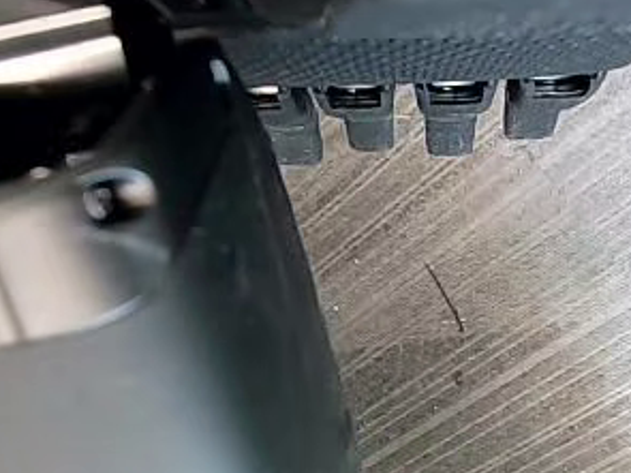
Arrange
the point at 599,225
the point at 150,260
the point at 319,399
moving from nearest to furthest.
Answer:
the point at 150,260
the point at 319,399
the point at 599,225

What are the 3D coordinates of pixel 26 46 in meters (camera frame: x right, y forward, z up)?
(-0.022, 0.055, 0.015)

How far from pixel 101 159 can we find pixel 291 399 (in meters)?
0.031

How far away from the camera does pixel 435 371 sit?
2.472ft

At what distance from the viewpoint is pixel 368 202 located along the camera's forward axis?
0.719m

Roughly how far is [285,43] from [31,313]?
0.035 meters

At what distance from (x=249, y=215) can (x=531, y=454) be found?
0.776m

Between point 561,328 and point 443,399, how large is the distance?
16.8 cm

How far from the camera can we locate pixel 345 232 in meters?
0.740

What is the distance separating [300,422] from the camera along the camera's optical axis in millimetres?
69

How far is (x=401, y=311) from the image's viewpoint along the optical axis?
746mm

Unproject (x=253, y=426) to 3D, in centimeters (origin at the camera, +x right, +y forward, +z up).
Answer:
(-0.6, 6.1, -1.8)

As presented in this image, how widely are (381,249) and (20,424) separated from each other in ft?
2.244

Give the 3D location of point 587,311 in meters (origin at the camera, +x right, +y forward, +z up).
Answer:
(0.296, 0.673, -0.082)

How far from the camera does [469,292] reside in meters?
0.711

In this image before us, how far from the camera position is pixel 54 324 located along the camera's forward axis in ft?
0.166

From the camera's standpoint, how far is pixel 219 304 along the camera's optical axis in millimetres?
58

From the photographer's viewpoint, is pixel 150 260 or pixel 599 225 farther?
pixel 599 225

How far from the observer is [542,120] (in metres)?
0.126

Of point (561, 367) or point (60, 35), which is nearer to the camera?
point (60, 35)

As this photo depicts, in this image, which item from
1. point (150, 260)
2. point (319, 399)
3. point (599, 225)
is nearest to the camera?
point (150, 260)

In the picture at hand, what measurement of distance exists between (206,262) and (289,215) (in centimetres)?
2.6

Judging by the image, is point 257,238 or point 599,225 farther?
point 599,225
